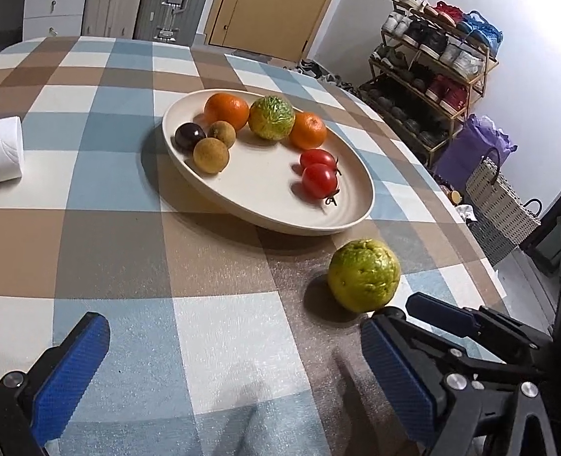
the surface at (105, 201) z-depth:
7.7 in
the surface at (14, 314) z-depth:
4.5 in
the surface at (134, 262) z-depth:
6.9 in
